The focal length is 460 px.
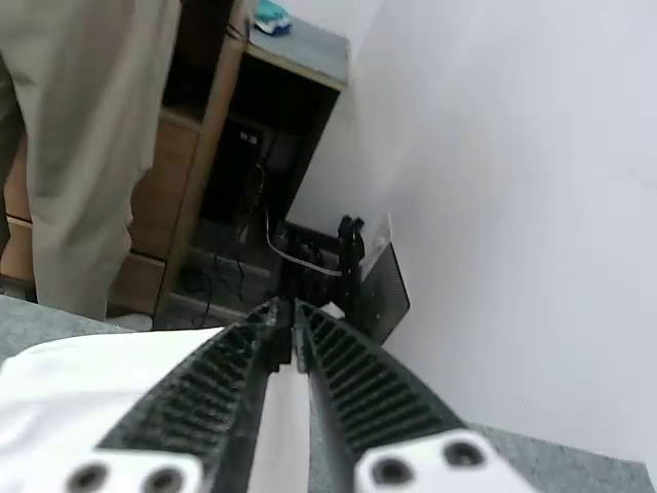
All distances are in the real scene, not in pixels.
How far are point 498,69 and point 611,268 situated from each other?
20.27 inches

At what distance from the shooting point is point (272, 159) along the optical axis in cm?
136.5

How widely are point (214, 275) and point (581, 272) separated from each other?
3.009ft

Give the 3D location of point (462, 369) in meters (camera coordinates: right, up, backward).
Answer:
(0.243, -0.224, -0.815)

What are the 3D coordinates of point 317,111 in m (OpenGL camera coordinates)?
(-0.014, 0.353, -1.278)

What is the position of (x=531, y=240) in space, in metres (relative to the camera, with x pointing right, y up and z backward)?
(0.327, -0.001, -0.736)

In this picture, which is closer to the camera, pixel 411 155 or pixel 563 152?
pixel 563 152

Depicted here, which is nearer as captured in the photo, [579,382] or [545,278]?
[579,382]

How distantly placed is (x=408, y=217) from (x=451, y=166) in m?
0.18

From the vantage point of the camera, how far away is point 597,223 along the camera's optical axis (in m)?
0.63

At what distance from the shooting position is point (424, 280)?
1.01 metres

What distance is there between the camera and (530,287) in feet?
2.34

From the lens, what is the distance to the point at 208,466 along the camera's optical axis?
7.8 cm

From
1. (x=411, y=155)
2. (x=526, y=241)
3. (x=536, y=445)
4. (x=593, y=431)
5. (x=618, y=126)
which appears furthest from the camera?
(x=411, y=155)

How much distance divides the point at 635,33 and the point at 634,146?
0.17m

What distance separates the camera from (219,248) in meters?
1.37

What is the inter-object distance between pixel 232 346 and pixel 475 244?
0.82m

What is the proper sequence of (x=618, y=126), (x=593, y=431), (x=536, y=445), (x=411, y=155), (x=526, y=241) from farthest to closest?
1. (x=411, y=155)
2. (x=526, y=241)
3. (x=618, y=126)
4. (x=593, y=431)
5. (x=536, y=445)

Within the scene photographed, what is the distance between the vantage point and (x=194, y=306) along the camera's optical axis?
46.31 inches

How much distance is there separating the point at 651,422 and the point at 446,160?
668 mm

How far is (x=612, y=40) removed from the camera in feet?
2.23

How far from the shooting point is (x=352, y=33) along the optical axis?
1329 millimetres

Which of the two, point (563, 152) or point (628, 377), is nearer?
point (628, 377)
